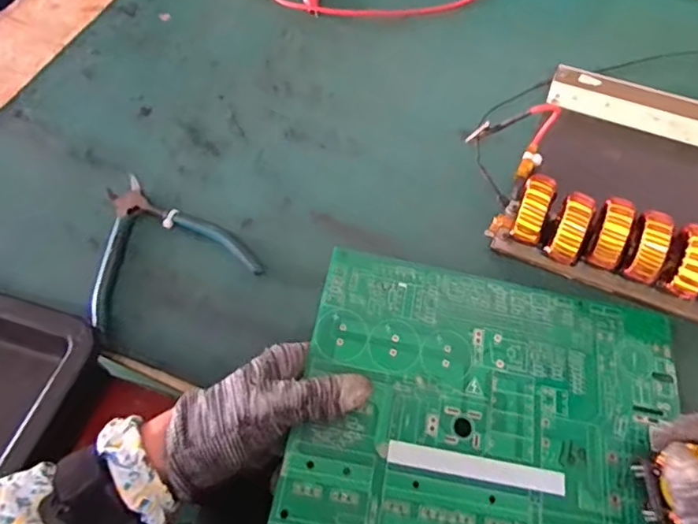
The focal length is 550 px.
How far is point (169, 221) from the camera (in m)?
0.443
